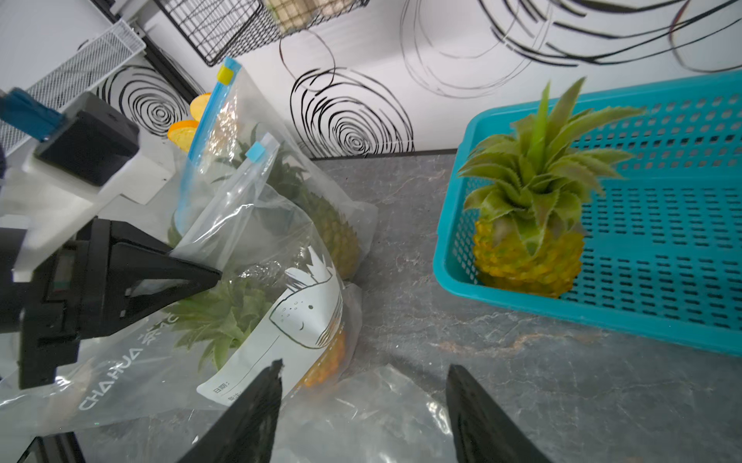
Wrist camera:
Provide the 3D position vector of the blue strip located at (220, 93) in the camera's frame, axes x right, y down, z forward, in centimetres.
(-13.5, -12.0, 24.5)
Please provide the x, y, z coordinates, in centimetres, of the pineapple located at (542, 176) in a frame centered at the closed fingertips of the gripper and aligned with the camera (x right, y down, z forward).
(12.6, -8.6, 8.8)
